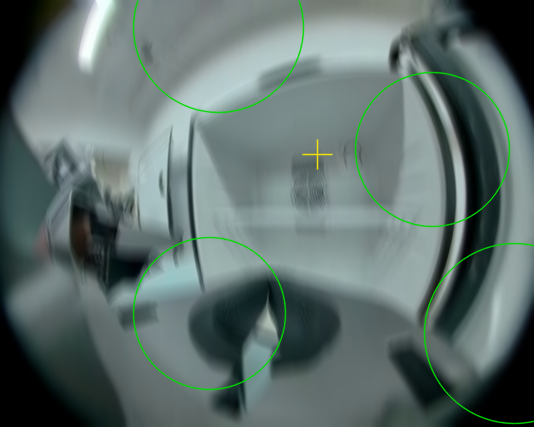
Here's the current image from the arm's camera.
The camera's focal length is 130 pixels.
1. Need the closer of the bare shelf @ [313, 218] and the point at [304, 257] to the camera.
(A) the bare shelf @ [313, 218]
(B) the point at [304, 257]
(A) the bare shelf @ [313, 218]
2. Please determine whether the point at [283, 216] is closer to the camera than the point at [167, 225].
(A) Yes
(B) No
(A) Yes
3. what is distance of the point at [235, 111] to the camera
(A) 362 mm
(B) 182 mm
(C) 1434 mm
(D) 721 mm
(B) 182 mm
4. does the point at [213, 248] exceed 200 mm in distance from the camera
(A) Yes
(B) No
(A) Yes
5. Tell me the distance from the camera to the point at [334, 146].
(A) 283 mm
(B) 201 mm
(A) 283 mm
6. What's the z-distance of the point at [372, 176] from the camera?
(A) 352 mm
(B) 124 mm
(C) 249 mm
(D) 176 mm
(C) 249 mm
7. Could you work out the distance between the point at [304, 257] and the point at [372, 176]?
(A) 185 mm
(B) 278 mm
(B) 278 mm
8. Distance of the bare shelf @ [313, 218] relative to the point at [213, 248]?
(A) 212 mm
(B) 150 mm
(A) 212 mm
